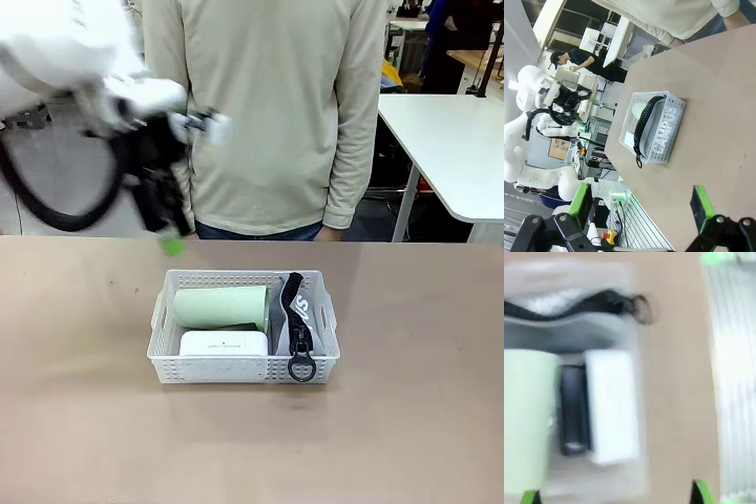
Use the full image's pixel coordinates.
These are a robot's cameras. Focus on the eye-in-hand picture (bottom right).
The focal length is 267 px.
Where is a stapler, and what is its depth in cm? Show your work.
Location: (573, 419)
Opposite edges: (570, 365), (576, 455)
Size in the image = √((576 − 570)² + (455 − 365)²) = 90 px
Actual size ≈ 11.1 cm
Distance = focal length × actual size ÷ size in the image = 267 × 11.1 ÷ 90 = 32.9 cm
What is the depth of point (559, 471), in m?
0.363
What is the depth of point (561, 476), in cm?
36.4
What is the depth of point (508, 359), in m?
0.272
